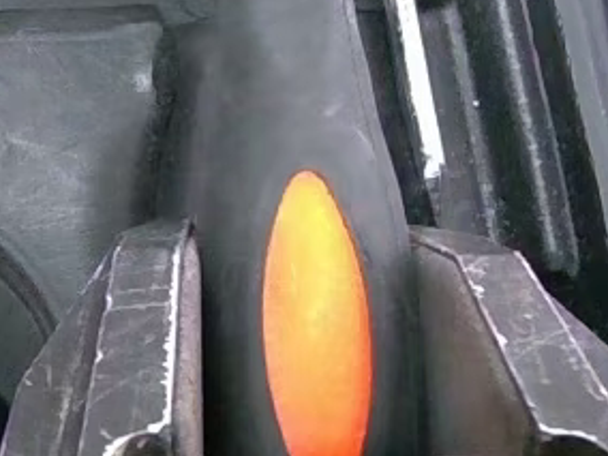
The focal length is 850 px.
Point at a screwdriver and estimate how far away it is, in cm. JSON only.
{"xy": [283, 251], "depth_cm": 8.0}
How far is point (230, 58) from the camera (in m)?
0.091
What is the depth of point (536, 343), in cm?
6.8
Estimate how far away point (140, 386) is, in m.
0.062
